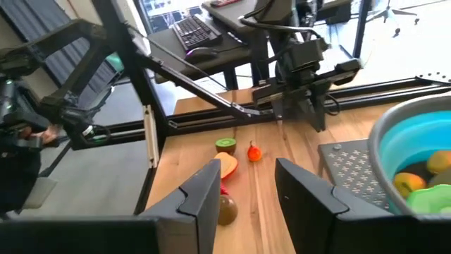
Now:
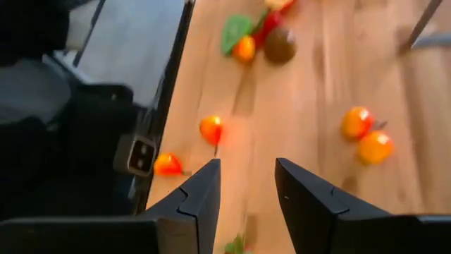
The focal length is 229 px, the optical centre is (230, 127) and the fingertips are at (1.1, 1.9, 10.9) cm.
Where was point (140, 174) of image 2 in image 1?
out of view
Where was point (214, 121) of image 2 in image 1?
out of view
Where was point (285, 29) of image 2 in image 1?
[227, 197]
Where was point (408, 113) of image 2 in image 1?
out of view
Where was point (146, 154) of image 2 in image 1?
out of view
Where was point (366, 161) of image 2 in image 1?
out of view
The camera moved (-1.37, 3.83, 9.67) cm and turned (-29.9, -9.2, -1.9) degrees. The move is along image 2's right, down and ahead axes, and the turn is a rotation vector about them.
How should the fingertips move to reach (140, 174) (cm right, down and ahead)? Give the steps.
Match in image 1: out of view, so can't triangulate
Estimated depth ≈ 29.7 cm
Right of the camera = (x - centre x) · depth / focal length = (140 - 230) · 29.7 / 229 = -11.7 cm
Down from the camera = (y - centre y) · depth / focal length = (174 - 127) · 29.7 / 229 = 6.1 cm
From the fingertips = (right, down, depth) - fingertips = (-11.7, 6.1, 29.7) - (1.1, 1.9, 10.9) = (-12.8, 4.2, 18.8) cm
Between the fingers? no
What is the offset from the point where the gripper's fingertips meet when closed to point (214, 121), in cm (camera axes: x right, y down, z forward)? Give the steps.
Match in image 1: out of view, so can't triangulate
Estimated depth ≈ 29.8 cm
Right of the camera = (x - centre x) · depth / focal length = (214 - 230) · 29.8 / 229 = -2.1 cm
Down from the camera = (y - centre y) · depth / focal length = (121 - 127) · 29.8 / 229 = -0.8 cm
From the fingertips = (right, down, depth) - fingertips = (-2.1, -0.8, 29.8) - (1.1, 1.9, 10.9) = (-3.2, -2.7, 18.9) cm
Between the fingers? no
